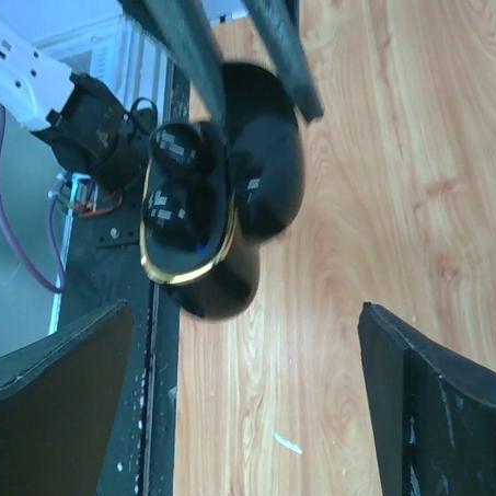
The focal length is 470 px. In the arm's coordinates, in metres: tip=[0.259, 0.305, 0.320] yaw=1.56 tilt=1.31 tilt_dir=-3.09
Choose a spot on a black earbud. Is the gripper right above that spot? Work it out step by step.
Black earbud: at (176, 212)
Where the gripper would land: (239, 316)
Offset right in the image ≈ 0.004 m
Offset up in the image ≈ 0.004 m
Image right, in the arm's axes = (cos(yaw), sin(yaw)) = (cos(1.56), sin(1.56)) = (0.011, 1.000)
Image up, in the arm's axes = (-sin(yaw), cos(yaw)) = (-1.000, 0.011)
Move = offset right × image right + offset up × image up = 0.004 × (0.011, 1.000) + 0.004 × (-1.000, 0.011) = (-0.004, 0.004) m
New position = tip + move = (0.259, 0.305) + (-0.004, 0.004) = (0.255, 0.309) m
Length of the move = √((-0.004)² + 0.004²) = 0.006 m
Lined up (within 0.02 m)? 0.006 < 0.02, so yes
